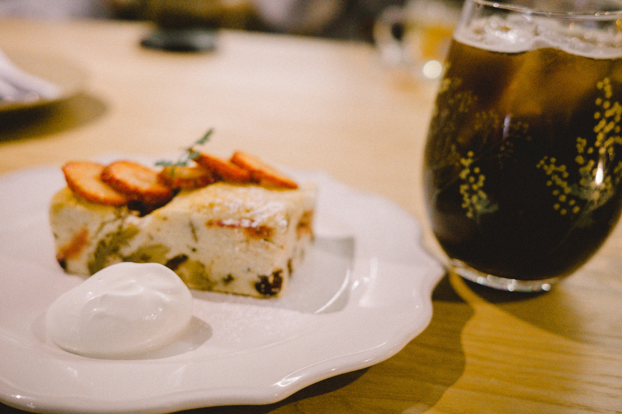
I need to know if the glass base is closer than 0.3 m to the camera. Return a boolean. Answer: True
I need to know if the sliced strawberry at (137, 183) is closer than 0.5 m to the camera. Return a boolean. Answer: True
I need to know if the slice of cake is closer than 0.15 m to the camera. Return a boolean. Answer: False
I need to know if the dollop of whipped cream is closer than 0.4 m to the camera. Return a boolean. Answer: True
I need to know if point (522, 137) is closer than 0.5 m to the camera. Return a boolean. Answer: True
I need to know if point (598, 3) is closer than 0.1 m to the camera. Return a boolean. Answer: False
